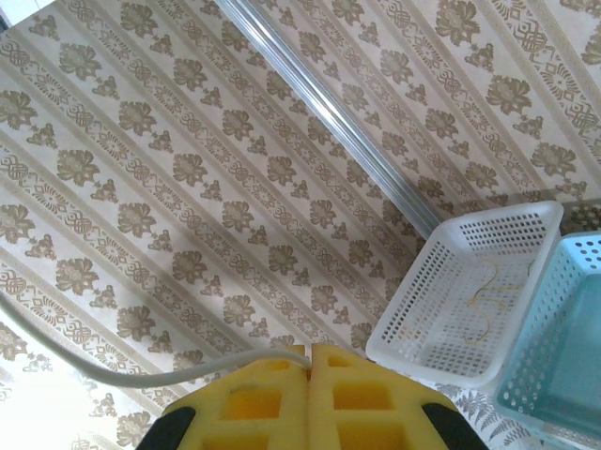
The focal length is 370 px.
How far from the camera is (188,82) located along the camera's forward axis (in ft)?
2.433

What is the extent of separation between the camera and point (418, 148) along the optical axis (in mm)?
775

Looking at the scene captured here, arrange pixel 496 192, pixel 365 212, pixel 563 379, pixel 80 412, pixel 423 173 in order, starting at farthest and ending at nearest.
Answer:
pixel 365 212 → pixel 423 173 → pixel 496 192 → pixel 80 412 → pixel 563 379

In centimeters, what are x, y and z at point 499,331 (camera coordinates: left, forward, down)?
(-32.7, 60.8, 17.9)

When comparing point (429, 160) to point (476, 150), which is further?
point (429, 160)

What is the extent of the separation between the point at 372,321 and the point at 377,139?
0.428 m

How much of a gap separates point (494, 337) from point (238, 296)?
0.479 meters

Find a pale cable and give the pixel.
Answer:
(141, 381)

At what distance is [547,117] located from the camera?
53.9 centimetres

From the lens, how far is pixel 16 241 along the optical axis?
0.616 m

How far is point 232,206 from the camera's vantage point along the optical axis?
764 millimetres

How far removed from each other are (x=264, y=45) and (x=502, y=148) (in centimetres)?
52.3

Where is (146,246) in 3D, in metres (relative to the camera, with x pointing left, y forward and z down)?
(0.299, 0.695, 0.041)

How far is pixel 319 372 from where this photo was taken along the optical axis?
7.6 centimetres

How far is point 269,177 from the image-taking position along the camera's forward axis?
798 millimetres

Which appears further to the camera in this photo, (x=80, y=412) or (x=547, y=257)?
(x=80, y=412)

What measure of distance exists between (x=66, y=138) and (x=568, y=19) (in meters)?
0.779

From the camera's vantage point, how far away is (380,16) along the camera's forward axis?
1.946 feet
